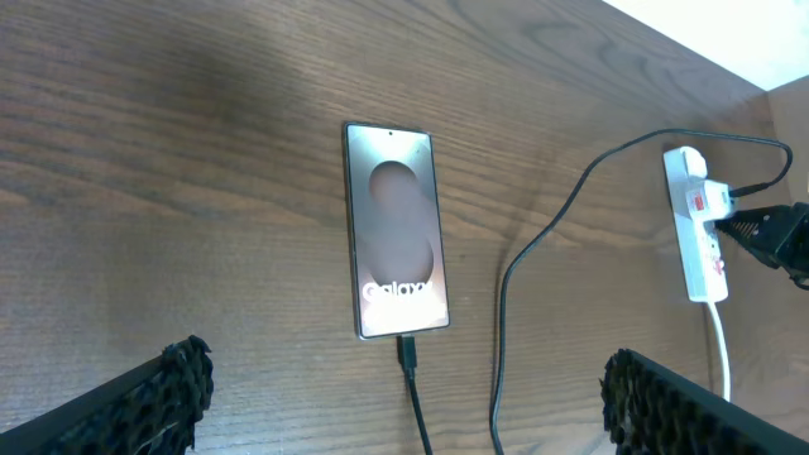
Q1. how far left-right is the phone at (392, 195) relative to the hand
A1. left by 1.2 centimeters

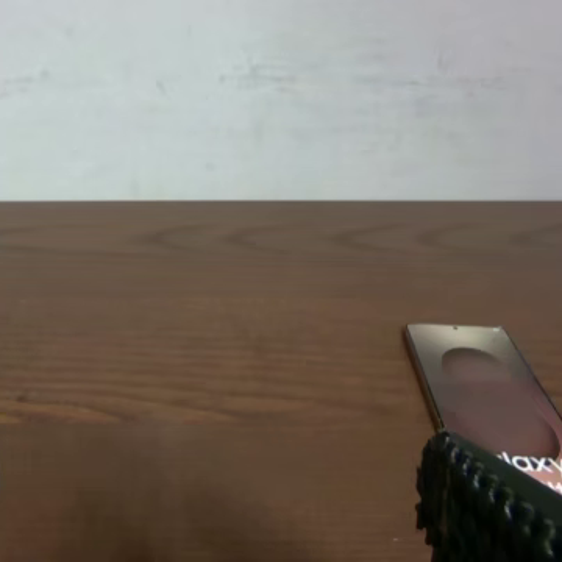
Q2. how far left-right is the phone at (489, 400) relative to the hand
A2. right by 18.3 centimeters

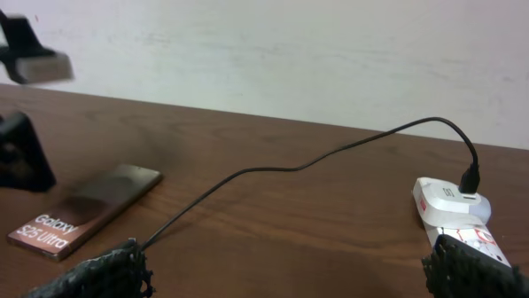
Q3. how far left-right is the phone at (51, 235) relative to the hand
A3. left by 24.9 centimeters

